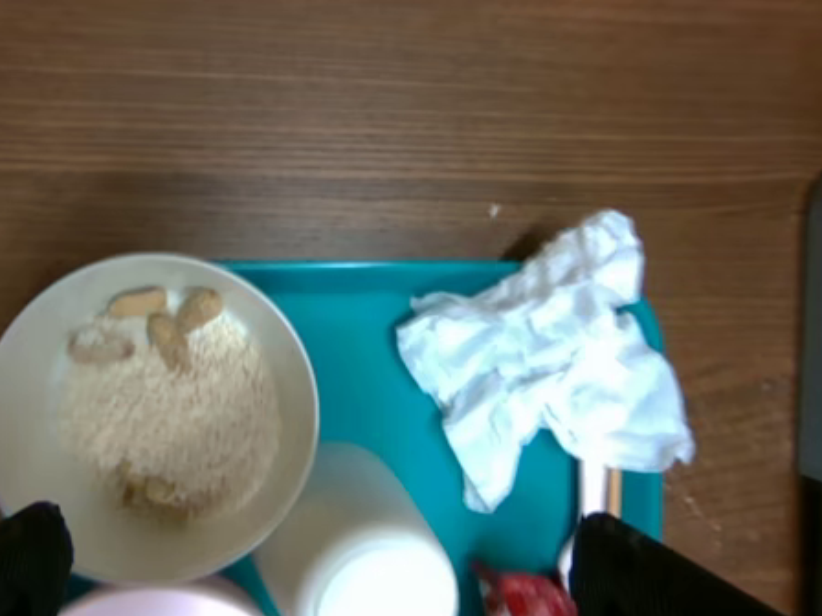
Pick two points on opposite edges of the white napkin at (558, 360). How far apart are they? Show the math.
Actual size ~ 10.3 cm
Edges: (432, 394), (643, 338)
Size in the image = sqrt((643 - 432)**2 + (394 - 338)**2) = 218 px
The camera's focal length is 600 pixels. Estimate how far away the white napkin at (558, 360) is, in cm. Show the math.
Depth = focal length * actual size / size in the image = 600 * 10.3 / 218 = 28.3 cm
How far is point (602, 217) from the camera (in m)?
0.258
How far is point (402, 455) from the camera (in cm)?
28.4
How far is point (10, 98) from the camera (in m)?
0.246
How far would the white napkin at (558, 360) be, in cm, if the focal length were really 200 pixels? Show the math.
Depth = focal length * actual size / size in the image = 200 * 10.3 / 218 = 9.4 cm
